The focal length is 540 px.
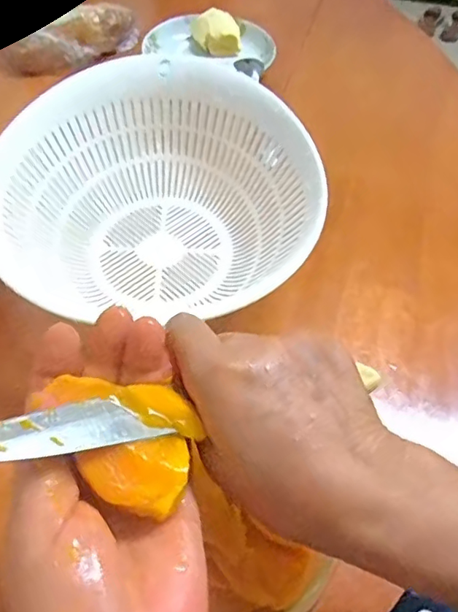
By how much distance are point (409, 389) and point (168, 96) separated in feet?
1.064

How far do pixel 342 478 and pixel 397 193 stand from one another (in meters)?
0.359

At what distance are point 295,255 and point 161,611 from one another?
221 mm

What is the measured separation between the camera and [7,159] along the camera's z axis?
16.40 inches

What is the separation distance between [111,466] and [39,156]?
1.040ft

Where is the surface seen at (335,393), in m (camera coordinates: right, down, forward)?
(0.046, 0.038, 0.236)

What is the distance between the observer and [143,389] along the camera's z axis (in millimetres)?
232

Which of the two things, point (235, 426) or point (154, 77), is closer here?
point (235, 426)

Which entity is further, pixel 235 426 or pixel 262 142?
pixel 262 142

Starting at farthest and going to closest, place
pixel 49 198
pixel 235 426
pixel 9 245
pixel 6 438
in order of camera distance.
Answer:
pixel 49 198, pixel 9 245, pixel 235 426, pixel 6 438

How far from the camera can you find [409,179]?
0.518 metres

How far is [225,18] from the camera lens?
0.648m

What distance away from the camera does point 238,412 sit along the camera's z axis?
8.62 inches

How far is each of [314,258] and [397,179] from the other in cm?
13.7

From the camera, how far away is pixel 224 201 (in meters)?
0.489

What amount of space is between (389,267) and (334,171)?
0.446 ft

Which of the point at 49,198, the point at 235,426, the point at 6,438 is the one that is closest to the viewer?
the point at 6,438

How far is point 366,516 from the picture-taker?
0.211 m

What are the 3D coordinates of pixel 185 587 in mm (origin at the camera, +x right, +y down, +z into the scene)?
(-16, 105, 201)

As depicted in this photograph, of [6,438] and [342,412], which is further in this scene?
[342,412]

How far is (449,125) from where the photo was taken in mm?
552

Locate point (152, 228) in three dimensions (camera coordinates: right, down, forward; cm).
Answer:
(-6.8, -6.9, 47.7)

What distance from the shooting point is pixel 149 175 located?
0.495 metres
